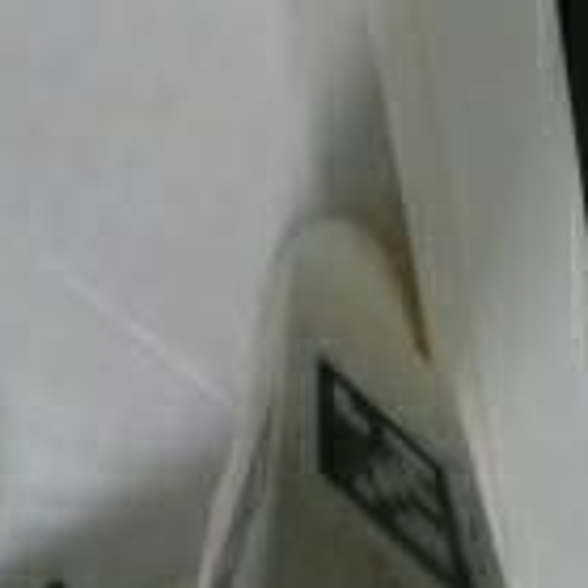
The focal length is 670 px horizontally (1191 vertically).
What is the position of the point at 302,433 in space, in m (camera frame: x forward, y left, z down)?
(0.078, -0.001, 0.009)

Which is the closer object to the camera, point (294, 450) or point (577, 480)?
point (294, 450)

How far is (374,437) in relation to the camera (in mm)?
89

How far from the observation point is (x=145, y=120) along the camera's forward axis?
0.443 feet

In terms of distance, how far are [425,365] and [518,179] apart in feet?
0.080

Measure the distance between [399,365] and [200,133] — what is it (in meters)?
0.050

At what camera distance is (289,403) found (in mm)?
81

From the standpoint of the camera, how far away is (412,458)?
9.2cm

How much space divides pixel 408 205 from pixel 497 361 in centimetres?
2.2

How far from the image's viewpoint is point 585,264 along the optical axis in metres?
0.111

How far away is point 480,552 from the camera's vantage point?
8.7 cm

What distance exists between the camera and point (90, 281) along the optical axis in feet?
0.463

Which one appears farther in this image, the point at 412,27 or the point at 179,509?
the point at 179,509

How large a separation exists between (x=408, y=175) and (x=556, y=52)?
0.083 ft

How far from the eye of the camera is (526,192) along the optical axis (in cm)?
10.9

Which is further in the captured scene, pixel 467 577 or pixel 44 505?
pixel 44 505

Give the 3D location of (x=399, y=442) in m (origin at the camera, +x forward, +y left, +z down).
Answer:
(0.093, -0.015, 0.012)
